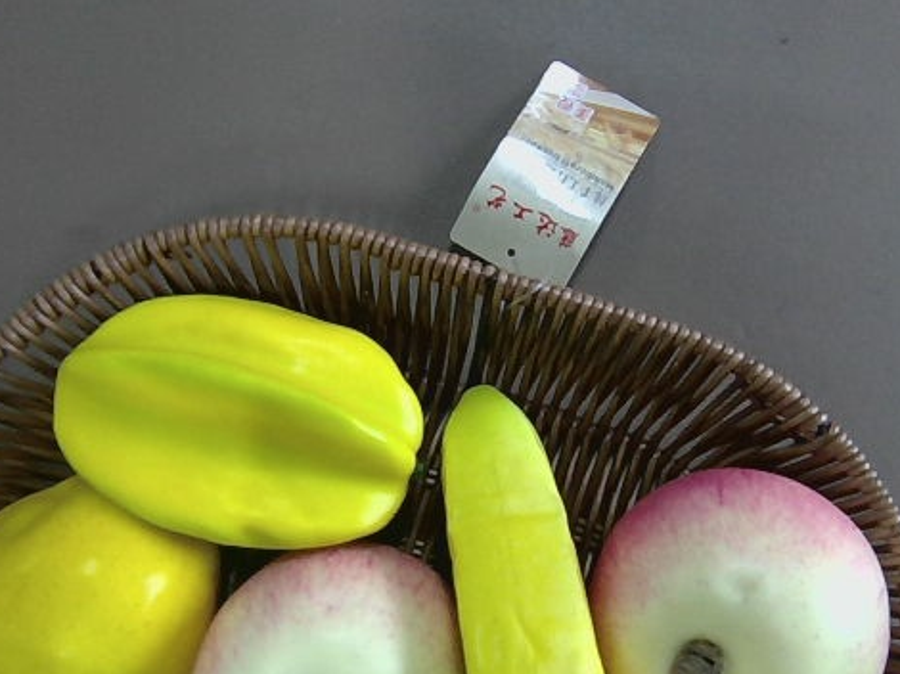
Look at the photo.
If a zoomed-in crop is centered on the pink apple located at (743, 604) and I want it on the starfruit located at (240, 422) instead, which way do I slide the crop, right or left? Left
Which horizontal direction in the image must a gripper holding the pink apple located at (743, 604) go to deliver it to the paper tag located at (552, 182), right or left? Left
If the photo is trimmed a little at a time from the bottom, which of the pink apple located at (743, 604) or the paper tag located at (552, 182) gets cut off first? The pink apple
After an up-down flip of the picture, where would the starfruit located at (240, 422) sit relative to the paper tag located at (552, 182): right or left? Left
